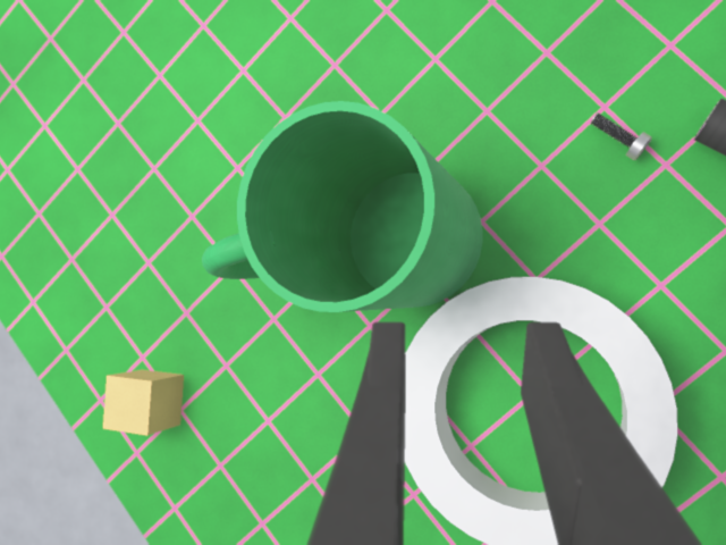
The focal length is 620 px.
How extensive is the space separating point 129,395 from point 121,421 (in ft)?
0.04

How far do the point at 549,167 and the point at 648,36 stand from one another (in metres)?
0.07

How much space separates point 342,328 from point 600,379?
12.0 centimetres

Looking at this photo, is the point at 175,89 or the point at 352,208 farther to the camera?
the point at 175,89

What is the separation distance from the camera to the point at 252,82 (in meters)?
0.32

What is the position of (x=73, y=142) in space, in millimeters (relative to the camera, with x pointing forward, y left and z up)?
(355, 164, 74)

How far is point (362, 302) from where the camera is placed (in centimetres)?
18.6

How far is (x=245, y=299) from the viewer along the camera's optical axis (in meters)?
0.32

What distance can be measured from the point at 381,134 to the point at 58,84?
240 mm

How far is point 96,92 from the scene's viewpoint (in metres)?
0.35

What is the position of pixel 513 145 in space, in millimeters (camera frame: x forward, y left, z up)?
(275, -68, 57)

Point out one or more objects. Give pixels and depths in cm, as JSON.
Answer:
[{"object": "mug", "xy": [349, 216], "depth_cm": 28.8}, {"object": "bolt", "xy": [622, 135], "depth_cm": 25.3}, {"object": "cube", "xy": [143, 401], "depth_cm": 30.2}]

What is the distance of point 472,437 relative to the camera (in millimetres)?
276

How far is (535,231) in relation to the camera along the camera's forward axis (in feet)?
0.89

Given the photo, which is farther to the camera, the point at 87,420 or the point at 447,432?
the point at 87,420

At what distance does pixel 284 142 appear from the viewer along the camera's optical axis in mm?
203

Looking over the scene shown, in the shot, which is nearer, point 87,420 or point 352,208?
point 352,208

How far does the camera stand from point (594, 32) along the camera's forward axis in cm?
26.5
